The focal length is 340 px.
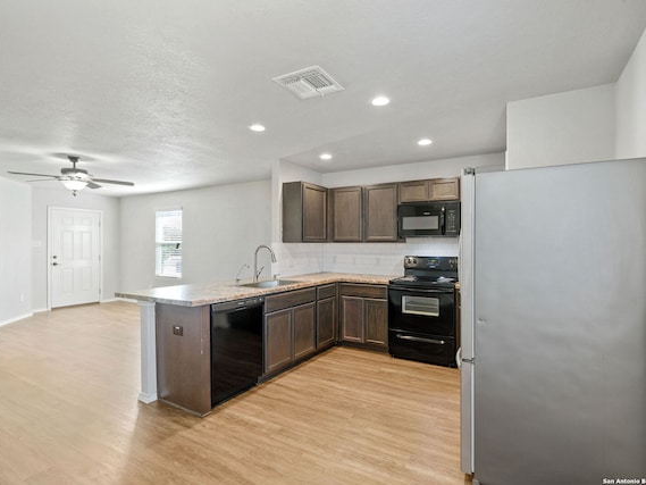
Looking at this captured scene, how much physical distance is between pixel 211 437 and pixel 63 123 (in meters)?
3.07

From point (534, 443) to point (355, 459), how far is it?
1.06 meters

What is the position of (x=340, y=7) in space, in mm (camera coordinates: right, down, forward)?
(83, -1117, 1601)

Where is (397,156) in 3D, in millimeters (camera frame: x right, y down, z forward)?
(987, -1133, 4383)

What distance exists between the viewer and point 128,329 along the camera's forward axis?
5511 mm

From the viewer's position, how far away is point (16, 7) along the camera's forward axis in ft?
5.43

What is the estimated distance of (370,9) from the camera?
161 cm

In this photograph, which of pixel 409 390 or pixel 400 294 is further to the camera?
pixel 400 294

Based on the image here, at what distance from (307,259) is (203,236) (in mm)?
2782

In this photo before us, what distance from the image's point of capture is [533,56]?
1991 mm

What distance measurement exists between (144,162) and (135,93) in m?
2.44

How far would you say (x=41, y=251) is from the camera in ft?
22.7

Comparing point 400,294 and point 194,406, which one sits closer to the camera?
point 194,406

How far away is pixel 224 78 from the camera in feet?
7.67

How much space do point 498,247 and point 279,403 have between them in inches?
87.6

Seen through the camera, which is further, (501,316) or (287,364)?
(287,364)

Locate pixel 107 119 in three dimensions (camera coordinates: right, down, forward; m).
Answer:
(-1.95, -1.11, 3.14)

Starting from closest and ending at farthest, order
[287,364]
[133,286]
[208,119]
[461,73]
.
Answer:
[461,73], [208,119], [287,364], [133,286]

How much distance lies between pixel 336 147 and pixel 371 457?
3079 millimetres

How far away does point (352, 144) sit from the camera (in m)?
3.87

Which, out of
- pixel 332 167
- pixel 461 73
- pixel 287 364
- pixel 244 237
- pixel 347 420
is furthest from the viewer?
pixel 244 237

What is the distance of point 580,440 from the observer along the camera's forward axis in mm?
1573

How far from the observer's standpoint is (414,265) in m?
4.57
